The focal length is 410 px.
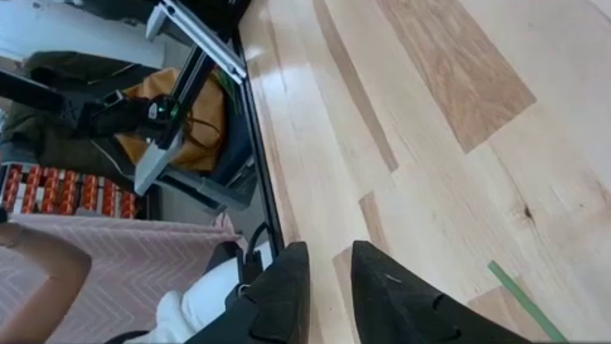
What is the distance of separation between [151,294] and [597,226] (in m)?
1.66

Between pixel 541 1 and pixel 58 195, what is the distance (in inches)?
127.76

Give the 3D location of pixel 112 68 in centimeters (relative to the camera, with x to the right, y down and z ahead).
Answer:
(-66.8, -35.6, 139.1)

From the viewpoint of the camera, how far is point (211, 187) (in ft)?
3.93

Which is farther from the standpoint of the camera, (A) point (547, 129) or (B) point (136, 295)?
(B) point (136, 295)

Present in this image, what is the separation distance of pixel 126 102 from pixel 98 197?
8.001 ft

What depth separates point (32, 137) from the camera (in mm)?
1133

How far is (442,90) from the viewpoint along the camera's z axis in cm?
26.7

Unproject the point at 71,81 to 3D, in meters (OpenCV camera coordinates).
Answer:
(-0.732, -0.282, 1.246)

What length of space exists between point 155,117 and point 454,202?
22.91 inches

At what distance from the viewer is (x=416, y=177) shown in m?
0.27

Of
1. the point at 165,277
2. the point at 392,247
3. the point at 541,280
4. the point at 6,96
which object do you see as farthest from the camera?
the point at 165,277

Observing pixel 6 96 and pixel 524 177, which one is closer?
pixel 524 177

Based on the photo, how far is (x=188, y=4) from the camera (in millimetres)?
548

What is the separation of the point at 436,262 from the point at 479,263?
1.07 inches

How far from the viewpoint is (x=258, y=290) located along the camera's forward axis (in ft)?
0.24

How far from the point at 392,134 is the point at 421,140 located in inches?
1.08

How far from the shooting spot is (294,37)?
1.462ft

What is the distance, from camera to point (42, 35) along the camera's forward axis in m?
3.18

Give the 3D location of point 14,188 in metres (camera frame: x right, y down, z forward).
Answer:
(-2.061, 0.116, 2.766)

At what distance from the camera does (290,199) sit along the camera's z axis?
1.258ft

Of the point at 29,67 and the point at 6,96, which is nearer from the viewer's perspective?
the point at 6,96

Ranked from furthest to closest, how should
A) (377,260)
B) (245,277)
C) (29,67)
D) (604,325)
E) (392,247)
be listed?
(29,67)
(245,277)
(392,247)
(604,325)
(377,260)
